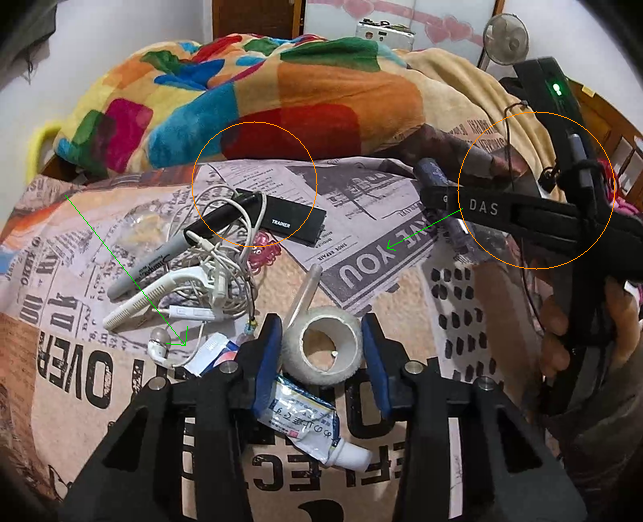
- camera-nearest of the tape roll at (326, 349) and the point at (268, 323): the point at (268, 323)
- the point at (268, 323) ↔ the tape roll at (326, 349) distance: 4.3 cm
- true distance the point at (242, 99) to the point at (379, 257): 25.7 cm
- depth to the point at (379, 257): 17.3 cm
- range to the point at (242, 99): 25.2 cm
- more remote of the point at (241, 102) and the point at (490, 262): the point at (241, 102)
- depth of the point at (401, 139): 26.3 cm
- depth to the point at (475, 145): 26.2 cm
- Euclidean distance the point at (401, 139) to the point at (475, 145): 11.3 cm
